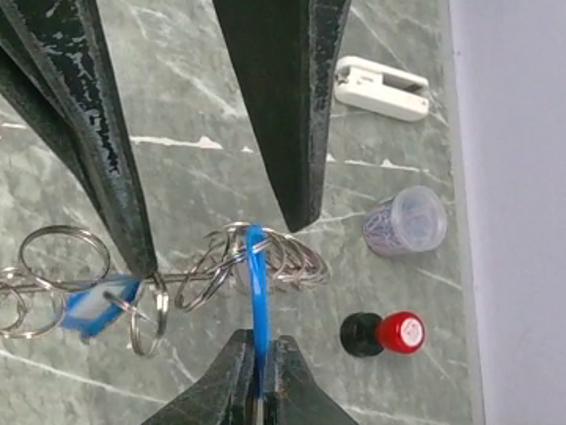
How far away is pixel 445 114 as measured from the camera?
2.258 feet

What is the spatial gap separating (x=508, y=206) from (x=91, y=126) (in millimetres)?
594

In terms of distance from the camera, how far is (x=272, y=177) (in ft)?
0.556

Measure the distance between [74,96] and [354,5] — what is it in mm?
567

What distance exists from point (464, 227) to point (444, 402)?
0.621 feet

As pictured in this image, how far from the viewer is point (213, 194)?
0.523 metres

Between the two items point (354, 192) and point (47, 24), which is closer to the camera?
point (47, 24)

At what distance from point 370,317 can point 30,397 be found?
0.291 metres

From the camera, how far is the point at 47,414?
16.69 inches

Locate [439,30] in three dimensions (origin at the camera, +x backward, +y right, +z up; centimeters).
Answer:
(-70.5, 17.4, 20.0)

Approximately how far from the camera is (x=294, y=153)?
15.4 centimetres

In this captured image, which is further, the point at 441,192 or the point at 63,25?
the point at 441,192

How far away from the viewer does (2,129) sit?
1.471 feet

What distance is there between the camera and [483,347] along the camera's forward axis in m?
0.656

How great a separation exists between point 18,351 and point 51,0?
0.369 m

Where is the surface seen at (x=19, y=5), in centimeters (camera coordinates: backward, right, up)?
(-10.9, -4.5, 3.5)

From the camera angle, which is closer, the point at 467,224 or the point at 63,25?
the point at 63,25

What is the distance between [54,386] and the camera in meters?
0.430

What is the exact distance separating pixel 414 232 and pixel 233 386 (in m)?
0.477

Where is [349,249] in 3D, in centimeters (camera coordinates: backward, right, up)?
(-58.5, 6.3, -3.6)

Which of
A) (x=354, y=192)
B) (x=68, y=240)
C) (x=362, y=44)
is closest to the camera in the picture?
(x=68, y=240)

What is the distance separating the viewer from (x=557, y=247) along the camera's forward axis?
59.6cm

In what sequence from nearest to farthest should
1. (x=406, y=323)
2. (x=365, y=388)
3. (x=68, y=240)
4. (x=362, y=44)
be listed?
1. (x=68, y=240)
2. (x=406, y=323)
3. (x=365, y=388)
4. (x=362, y=44)
